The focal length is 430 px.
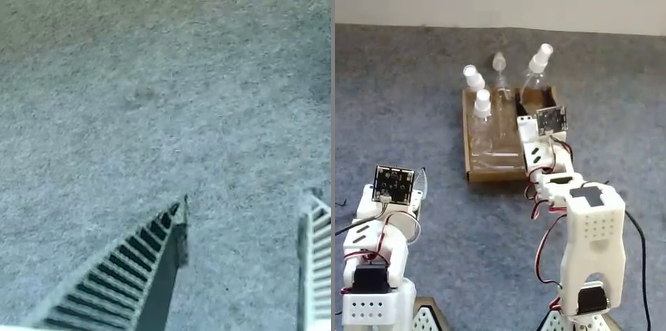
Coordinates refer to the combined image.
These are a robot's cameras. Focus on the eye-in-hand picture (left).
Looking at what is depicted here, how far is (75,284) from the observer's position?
0.097 metres

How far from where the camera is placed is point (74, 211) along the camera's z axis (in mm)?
257

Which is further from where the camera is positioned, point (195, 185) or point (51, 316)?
point (195, 185)

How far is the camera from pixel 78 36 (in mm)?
370

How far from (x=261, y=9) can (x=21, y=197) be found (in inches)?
8.50

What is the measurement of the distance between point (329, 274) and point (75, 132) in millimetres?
236

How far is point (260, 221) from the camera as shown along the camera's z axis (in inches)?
8.43

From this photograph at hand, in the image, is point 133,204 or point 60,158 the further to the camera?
point 60,158

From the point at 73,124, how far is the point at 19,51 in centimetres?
12.5

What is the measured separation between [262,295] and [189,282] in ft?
0.116

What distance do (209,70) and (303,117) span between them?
0.262ft

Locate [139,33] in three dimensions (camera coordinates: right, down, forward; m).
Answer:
(-0.021, -0.106, 0.345)

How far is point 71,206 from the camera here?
0.260 m

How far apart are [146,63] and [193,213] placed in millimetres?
138

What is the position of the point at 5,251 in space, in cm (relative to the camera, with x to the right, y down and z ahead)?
(-9.0, 4.9, 25.5)

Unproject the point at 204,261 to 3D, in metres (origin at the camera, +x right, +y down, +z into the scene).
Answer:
(0.019, 0.047, 0.211)

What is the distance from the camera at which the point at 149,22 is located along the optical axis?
351 mm

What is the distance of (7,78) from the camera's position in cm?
36.4

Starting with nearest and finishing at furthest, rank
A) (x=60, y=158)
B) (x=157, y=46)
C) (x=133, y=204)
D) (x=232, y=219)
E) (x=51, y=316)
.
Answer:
1. (x=51, y=316)
2. (x=232, y=219)
3. (x=133, y=204)
4. (x=60, y=158)
5. (x=157, y=46)

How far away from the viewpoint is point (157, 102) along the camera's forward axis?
0.290 metres

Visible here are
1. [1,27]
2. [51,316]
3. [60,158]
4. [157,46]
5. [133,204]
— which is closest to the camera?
[51,316]

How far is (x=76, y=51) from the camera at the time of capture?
357 millimetres
